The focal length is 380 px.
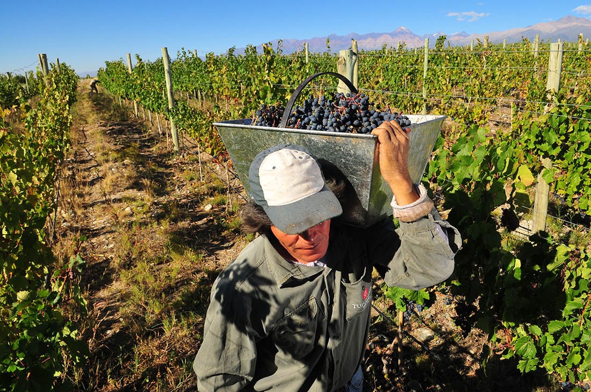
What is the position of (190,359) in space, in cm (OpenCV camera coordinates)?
(-90, 140, 324)

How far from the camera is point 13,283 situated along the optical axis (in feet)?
8.50

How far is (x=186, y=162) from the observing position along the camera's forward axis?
9.49 m

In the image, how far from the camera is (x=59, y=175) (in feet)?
25.6

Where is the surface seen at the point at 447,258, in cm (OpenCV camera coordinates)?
(54, 22, 134)

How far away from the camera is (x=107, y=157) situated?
988 cm

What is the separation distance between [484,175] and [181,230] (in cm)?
468

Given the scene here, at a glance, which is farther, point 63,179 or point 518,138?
point 63,179

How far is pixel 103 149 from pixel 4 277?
28.9 ft

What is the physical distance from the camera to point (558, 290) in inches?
85.5

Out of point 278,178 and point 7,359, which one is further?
point 7,359

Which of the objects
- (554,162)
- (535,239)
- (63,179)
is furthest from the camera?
(63,179)

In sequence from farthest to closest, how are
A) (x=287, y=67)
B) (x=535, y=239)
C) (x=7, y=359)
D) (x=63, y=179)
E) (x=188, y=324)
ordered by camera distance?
(x=287, y=67) > (x=63, y=179) > (x=188, y=324) > (x=535, y=239) > (x=7, y=359)

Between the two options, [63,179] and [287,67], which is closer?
[63,179]

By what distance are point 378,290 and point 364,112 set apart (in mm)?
3076

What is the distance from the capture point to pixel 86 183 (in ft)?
26.8

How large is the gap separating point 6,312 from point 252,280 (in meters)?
2.21

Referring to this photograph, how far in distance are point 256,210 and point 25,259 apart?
2.48 m

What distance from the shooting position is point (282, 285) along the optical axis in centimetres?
145

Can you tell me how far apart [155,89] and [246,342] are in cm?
1054

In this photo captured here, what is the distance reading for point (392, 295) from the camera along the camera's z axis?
8.32 feet

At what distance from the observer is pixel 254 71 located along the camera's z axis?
7645 millimetres

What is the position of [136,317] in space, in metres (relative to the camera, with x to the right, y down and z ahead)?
(-1.60, 1.22, 3.83)
